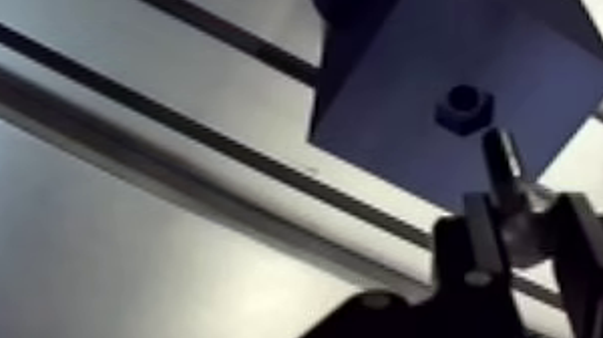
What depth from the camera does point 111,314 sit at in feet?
1.299

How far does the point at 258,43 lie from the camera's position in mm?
318

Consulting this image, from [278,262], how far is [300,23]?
0.119 meters

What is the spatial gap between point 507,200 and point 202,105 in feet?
0.604

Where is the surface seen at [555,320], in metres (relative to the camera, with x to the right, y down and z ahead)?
(0.132, 0.081, 0.384)

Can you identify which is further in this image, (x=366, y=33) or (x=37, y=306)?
(x=37, y=306)

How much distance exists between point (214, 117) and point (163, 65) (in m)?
0.032

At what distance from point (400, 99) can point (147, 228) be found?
0.166m

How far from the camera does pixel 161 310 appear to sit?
39.0cm

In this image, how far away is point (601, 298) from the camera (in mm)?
134

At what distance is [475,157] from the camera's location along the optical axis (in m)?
0.247

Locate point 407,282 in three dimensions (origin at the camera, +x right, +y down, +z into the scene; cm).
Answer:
(5.1, 5.6, 37.4)

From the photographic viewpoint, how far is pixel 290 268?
1.196 feet

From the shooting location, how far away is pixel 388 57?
0.756 feet

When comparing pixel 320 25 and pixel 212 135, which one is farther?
pixel 212 135

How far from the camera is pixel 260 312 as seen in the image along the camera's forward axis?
0.385 metres

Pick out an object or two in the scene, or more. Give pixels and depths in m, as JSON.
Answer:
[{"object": "dark blue block", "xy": [425, 25], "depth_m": 0.224}]
